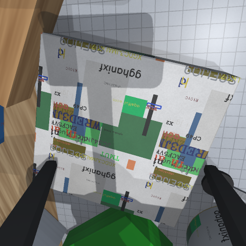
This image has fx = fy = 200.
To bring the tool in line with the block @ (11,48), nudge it left.
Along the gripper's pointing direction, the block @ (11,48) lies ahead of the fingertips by 2.8 cm.
